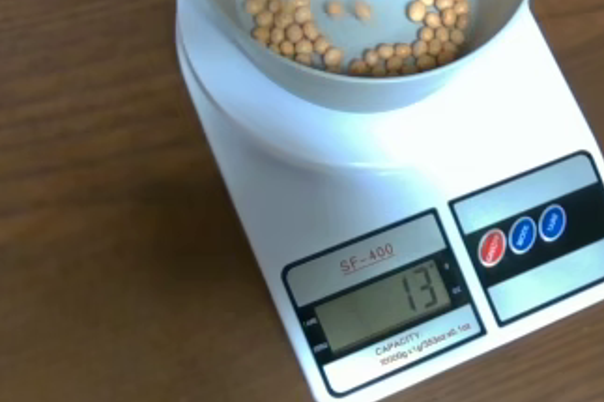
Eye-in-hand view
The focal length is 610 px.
How far off is the white scale from whoever took this picture? [centimetres] Return JSON.
Answer: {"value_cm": 24.7}
The display: how long? [centimetres] Return JSON.
Answer: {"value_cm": 5.1}
Before I do anything, I need to know how wide the display is. [centimetres] Return JSON.
Answer: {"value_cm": 2.1}
